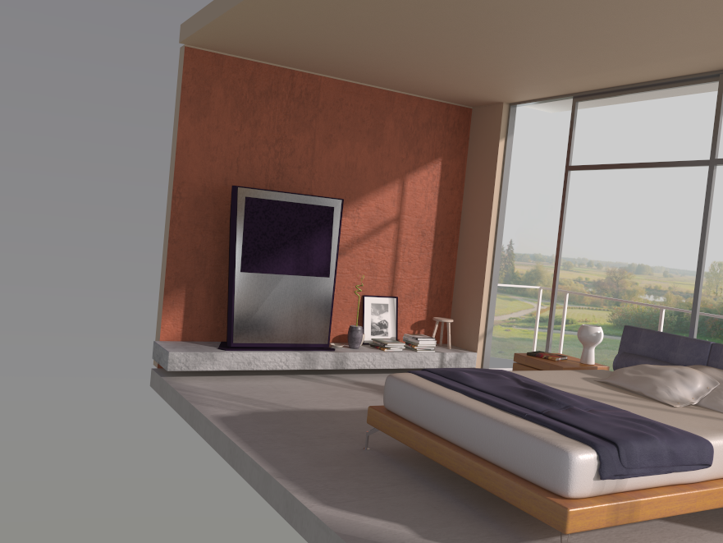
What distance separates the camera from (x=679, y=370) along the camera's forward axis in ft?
16.8

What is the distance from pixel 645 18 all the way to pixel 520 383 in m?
2.62

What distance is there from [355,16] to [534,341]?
4.81m

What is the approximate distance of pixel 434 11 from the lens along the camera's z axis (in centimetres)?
523

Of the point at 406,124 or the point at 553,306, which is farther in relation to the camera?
the point at 406,124

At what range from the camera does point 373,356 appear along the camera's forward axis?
773 centimetres

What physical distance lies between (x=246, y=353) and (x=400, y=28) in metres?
3.32

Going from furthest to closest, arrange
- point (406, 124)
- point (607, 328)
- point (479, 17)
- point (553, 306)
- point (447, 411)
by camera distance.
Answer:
point (607, 328)
point (406, 124)
point (553, 306)
point (479, 17)
point (447, 411)

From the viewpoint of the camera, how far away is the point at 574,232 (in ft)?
80.2

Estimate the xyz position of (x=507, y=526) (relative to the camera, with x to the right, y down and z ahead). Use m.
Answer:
(0.80, 1.40, 3.98)

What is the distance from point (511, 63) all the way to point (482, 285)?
2780mm

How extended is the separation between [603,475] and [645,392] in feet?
5.48

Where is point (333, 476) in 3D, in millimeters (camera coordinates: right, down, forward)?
(-173, 1275, 4536)

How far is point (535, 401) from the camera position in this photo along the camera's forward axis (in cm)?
443

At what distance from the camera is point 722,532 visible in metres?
4.18

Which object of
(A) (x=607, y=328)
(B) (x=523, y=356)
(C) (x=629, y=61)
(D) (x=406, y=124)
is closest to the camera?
(C) (x=629, y=61)

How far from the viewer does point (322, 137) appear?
7.84 metres

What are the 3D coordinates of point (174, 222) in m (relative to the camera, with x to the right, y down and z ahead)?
(-1.83, -0.48, 7.16)

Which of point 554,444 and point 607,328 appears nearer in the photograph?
point 554,444

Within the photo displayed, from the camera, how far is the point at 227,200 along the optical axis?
7.40 m

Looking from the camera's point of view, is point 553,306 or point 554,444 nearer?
point 554,444

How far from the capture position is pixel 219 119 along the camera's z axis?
7.29 meters

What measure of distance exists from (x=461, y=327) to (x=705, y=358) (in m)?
3.52
